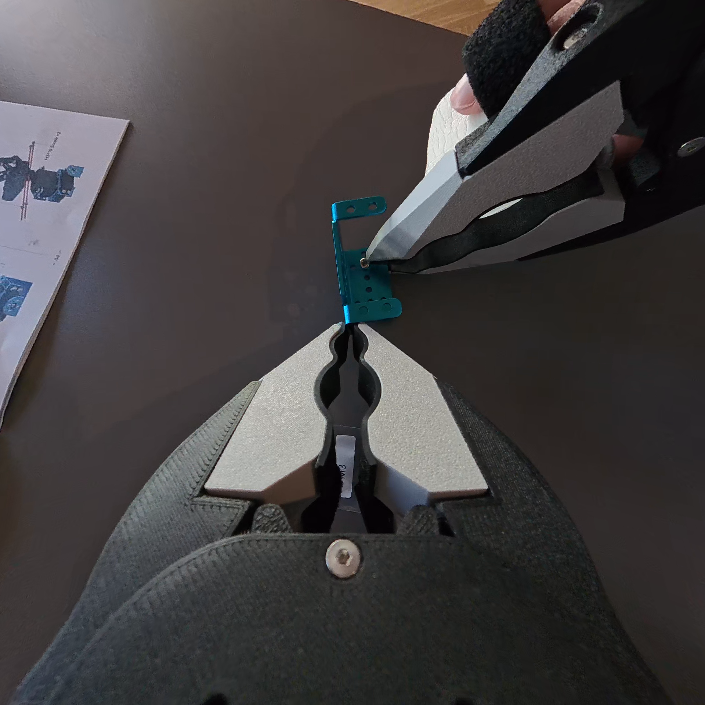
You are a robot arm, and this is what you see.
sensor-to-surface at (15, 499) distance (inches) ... 6
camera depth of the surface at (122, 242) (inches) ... 7
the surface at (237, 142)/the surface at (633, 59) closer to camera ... surface at (633, 59)
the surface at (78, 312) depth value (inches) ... 7
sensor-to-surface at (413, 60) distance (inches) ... 8
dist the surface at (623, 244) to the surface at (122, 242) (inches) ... 12
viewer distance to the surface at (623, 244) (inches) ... 6
